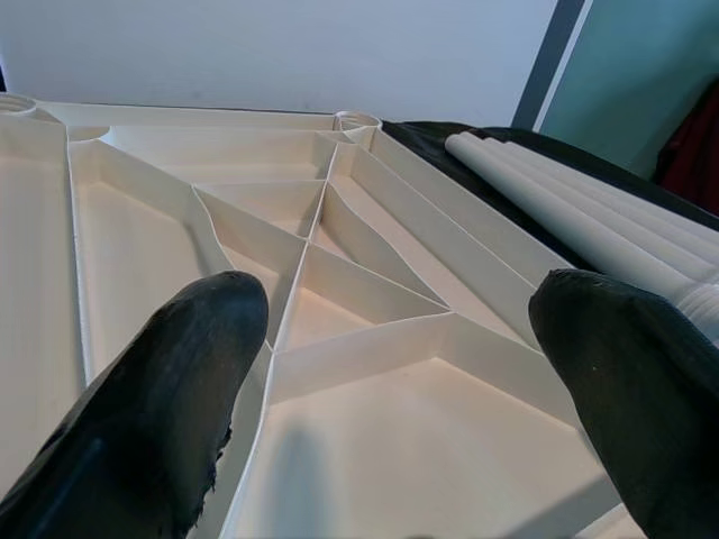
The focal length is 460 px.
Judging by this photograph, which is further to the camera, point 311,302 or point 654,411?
point 311,302

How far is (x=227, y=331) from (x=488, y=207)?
0.323m

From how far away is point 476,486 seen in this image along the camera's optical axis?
182 millimetres

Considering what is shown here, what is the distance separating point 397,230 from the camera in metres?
0.367

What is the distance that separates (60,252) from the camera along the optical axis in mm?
234

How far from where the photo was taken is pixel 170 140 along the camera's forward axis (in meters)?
0.385

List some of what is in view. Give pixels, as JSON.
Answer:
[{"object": "crossed ribs", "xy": [315, 243]}]

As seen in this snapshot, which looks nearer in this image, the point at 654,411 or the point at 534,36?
the point at 654,411

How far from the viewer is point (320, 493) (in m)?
0.167

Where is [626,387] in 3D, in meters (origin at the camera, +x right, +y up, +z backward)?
(0.041, -0.019, -0.071)

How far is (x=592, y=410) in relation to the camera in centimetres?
8.1

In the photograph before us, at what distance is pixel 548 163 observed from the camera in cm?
56.0

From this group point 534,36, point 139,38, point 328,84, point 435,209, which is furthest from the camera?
point 534,36

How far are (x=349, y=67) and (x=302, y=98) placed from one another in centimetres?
8.2

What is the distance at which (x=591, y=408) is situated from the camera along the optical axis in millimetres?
81

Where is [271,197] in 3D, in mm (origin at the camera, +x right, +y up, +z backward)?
(-71, 54, -334)

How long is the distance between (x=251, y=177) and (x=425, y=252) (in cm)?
16.6

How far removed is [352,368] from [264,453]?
60 mm
